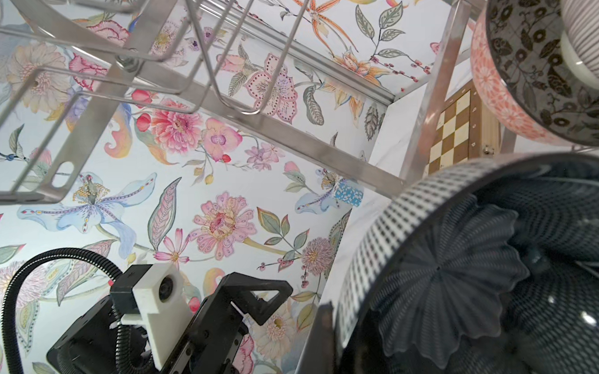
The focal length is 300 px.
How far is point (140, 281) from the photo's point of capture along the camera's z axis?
0.29 meters

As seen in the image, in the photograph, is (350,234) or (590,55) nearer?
(590,55)

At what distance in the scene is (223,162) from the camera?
0.79m

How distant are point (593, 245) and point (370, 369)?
0.325ft

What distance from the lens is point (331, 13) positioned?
23.56 inches

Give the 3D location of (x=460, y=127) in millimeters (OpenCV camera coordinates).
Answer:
(210, -72, 357)

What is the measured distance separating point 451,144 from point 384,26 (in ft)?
1.06

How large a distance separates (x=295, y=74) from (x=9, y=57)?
0.63 meters

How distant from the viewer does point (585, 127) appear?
0.17 m

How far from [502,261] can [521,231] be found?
15 millimetres

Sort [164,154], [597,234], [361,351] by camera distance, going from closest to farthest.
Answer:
[361,351]
[597,234]
[164,154]

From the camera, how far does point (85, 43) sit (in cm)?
16.1

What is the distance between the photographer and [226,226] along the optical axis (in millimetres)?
795

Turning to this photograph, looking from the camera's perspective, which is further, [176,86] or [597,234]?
[176,86]

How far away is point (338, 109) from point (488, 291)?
2.424 feet

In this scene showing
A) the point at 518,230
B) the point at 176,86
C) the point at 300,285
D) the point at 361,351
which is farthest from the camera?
the point at 300,285

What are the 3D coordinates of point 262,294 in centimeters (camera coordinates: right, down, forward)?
(-3.9, 11.2, 36.3)

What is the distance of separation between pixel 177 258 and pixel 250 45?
21.03 inches

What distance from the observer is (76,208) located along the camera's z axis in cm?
75.1

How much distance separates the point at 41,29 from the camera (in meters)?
0.16

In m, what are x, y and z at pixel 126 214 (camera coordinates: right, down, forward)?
(-0.393, 0.054, 0.765)

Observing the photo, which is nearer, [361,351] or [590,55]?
[361,351]

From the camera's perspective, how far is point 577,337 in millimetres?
109
